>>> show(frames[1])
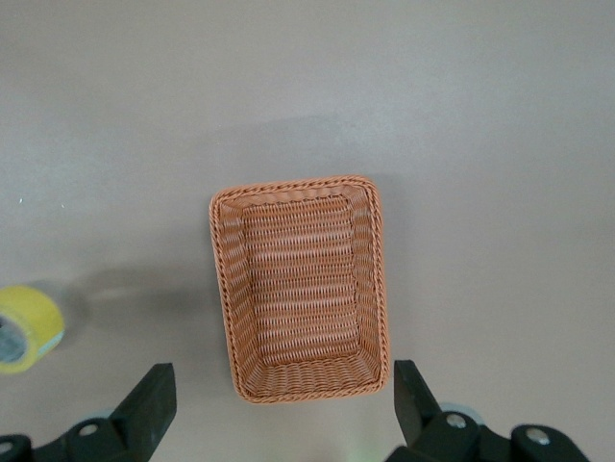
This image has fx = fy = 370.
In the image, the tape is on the left.
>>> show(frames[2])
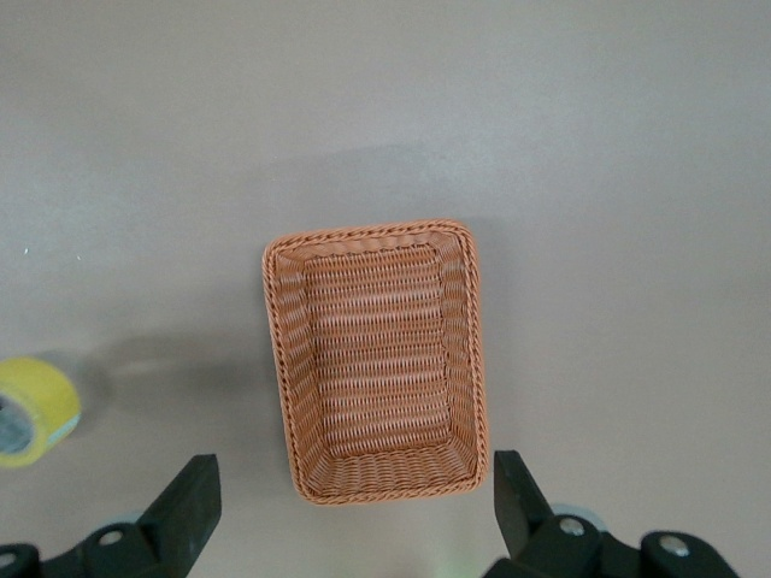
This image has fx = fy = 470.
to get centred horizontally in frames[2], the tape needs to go right.
